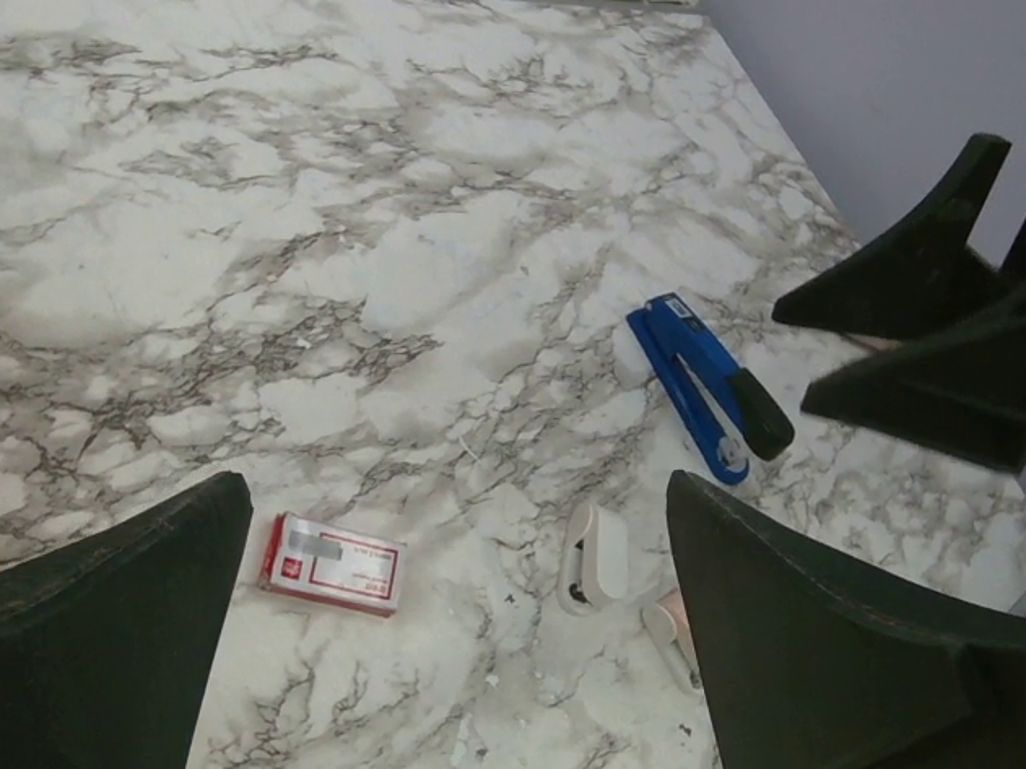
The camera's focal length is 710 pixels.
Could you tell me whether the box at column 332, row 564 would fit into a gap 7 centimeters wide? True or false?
true
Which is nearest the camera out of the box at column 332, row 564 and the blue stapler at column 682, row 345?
box
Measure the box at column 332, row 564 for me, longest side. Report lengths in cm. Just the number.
6.9
